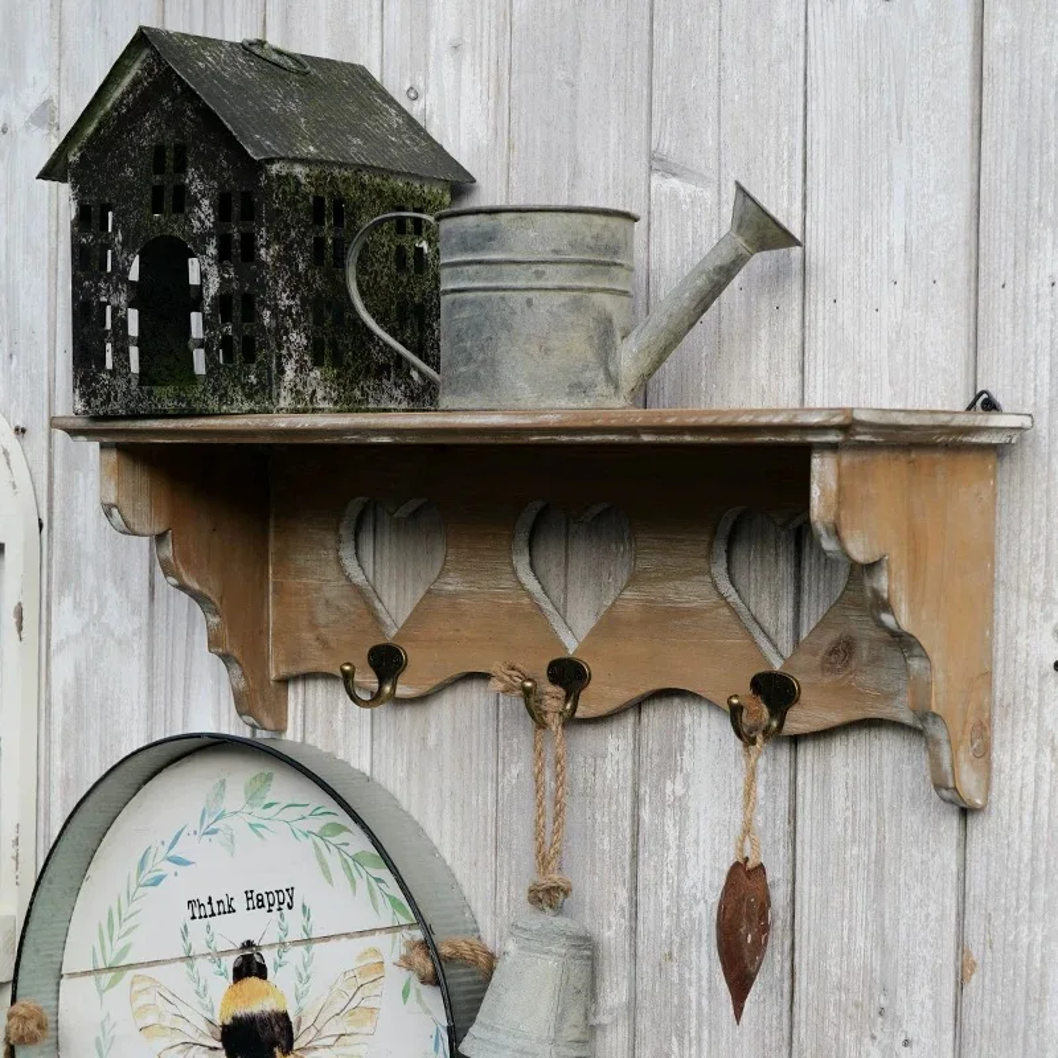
The rusted metal heart ornament at <742, 929> has a width of 3 cm.
Along its longest axis, the galvanized watering can at <561, 303> measures 24 cm.
The estimate for the length of the rusted metal heart ornament at <742, 929> is 9 cm.
The estimated distance from the wooden wall shelf at <582, 462> to the rusted metal heart ornament at <742, 929> is 30 cm.
